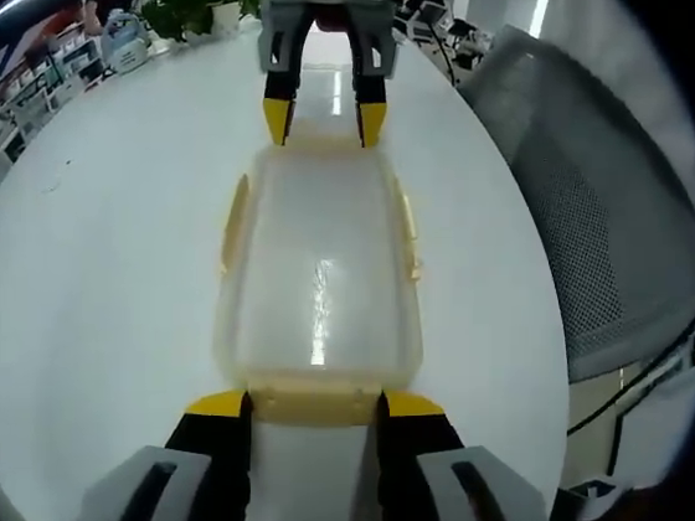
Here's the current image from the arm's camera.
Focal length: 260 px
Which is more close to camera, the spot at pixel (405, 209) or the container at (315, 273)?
the container at (315, 273)
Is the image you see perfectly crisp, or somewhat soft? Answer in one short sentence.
The image is somewhat soft, with little fine detail.
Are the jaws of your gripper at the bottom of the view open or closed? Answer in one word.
Open
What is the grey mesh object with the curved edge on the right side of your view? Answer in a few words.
An office chair.
